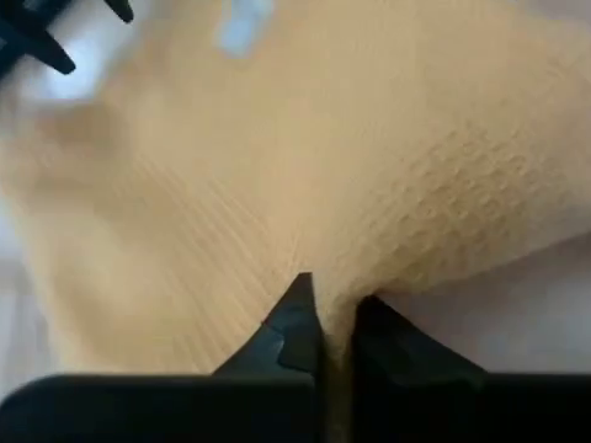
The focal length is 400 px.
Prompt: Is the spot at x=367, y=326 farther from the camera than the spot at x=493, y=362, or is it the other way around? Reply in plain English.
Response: The spot at x=493, y=362 is deeper.

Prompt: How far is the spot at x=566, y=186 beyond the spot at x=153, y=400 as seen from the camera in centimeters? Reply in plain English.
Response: It's 7.1 cm farther away.

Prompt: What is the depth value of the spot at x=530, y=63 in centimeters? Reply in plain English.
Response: The spot at x=530, y=63 sits about 11.9 cm away.

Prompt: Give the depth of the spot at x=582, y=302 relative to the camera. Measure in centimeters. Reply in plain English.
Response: The spot at x=582, y=302 sits about 9.7 cm away.

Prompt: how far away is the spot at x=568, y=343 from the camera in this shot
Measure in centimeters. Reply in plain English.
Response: Estimated at 9.5 cm.

